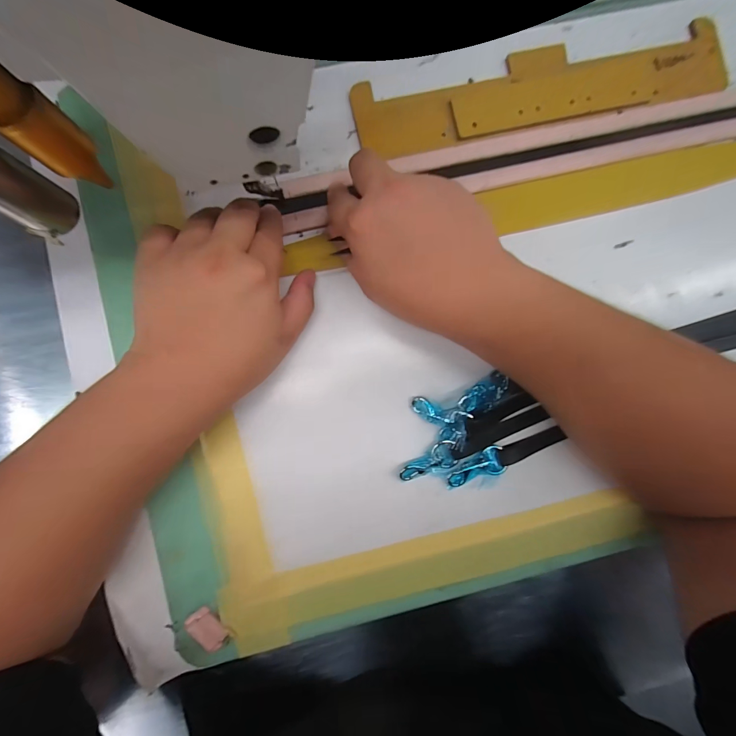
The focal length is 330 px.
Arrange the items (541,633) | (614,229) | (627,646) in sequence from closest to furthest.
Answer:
1. (614,229)
2. (627,646)
3. (541,633)

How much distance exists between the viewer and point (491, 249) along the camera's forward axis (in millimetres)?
209

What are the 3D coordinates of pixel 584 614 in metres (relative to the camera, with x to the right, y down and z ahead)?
(0.226, 0.258, 0.348)

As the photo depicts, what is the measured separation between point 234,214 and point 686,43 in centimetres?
41.2

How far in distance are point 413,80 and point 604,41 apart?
0.563 feet

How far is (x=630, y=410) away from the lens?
201 millimetres

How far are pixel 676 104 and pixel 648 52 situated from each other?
51 mm

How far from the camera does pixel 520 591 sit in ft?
1.319

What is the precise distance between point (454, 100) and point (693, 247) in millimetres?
238

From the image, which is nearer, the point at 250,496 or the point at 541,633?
the point at 250,496

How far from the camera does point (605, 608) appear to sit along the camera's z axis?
1.100ft

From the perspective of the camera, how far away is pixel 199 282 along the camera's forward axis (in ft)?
0.616

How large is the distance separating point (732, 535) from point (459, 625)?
1.064 ft

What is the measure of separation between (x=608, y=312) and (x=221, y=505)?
30.4cm

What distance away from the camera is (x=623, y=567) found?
1.071 feet

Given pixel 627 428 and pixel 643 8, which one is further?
pixel 643 8

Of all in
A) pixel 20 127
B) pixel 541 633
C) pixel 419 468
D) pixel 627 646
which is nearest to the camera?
pixel 20 127

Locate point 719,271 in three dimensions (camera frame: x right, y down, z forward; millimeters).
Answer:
(298, -83, 285)

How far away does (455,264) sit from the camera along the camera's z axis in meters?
0.198

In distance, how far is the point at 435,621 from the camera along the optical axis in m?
0.440

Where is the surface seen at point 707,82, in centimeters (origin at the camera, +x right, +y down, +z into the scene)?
(29.4, -24.8, 29.0)

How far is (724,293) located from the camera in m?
0.289

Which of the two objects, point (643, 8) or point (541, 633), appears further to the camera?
point (541, 633)
